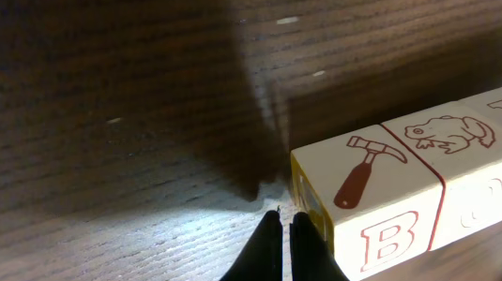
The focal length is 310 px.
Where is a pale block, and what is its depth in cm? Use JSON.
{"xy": [367, 188], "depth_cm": 7.7}
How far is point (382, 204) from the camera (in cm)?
7.3
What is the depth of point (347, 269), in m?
0.079
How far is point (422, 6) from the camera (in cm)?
8.9
